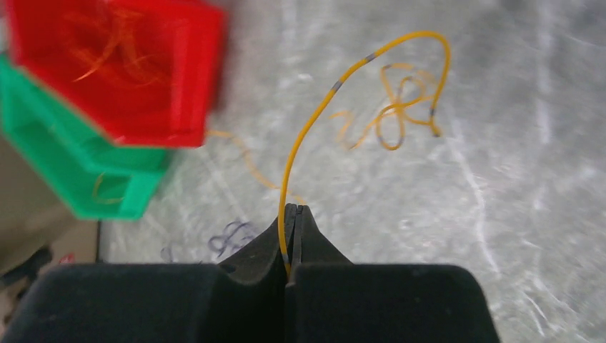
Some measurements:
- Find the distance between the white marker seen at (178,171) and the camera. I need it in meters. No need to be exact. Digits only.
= not in this picture
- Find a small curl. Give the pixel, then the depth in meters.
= (394,115), 0.21 metres
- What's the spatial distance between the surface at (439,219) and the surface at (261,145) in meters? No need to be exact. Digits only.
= 0.16
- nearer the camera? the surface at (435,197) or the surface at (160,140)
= surface at (435,197)
